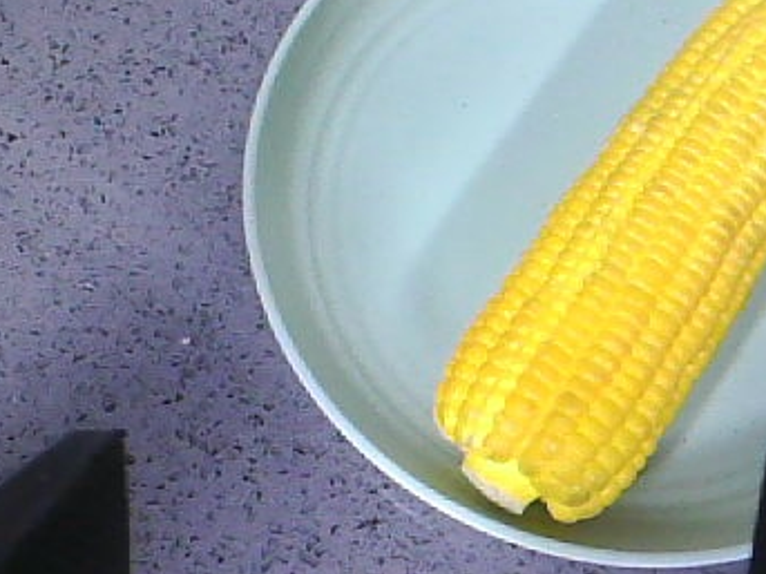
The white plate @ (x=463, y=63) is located 21.1 centimeters from the end effector's fingertips.
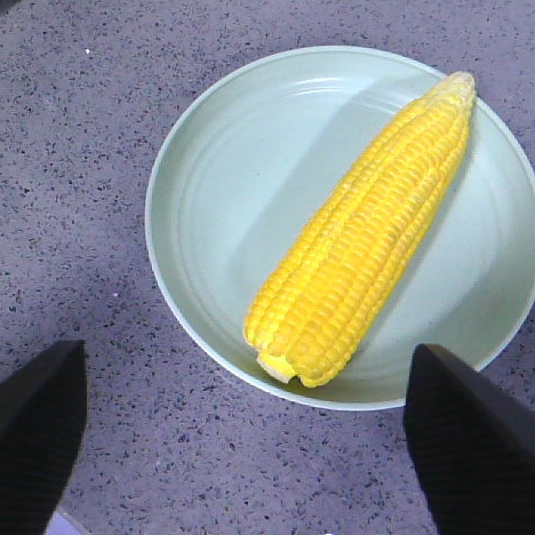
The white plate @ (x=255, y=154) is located 21.0 centimeters from the end effector's fingertips.
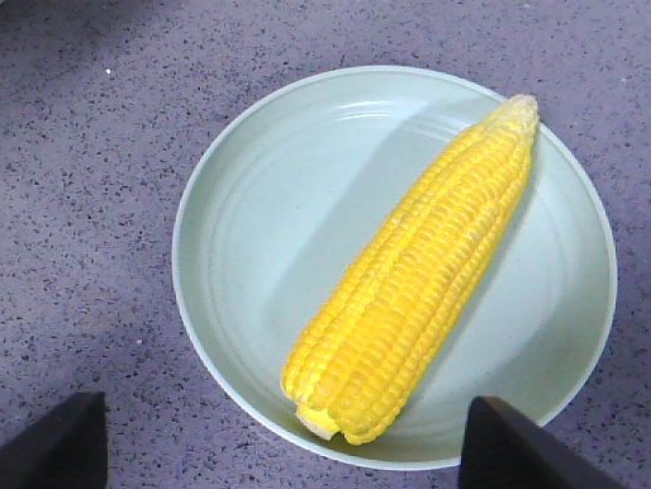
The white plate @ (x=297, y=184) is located 21.1 centimeters from the end effector's fingertips.
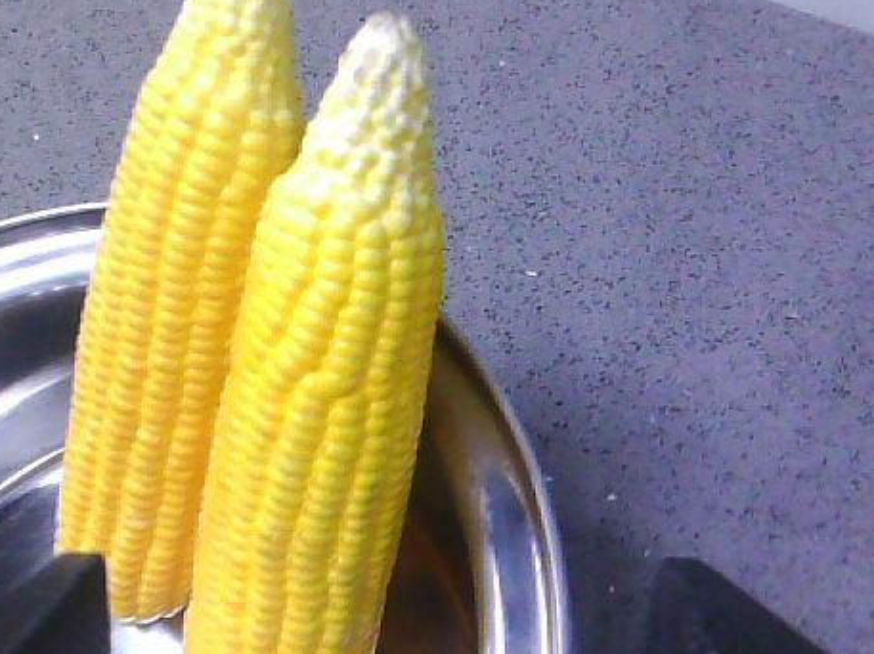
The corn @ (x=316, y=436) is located 8.0 centimeters from the end effector's fingertips.
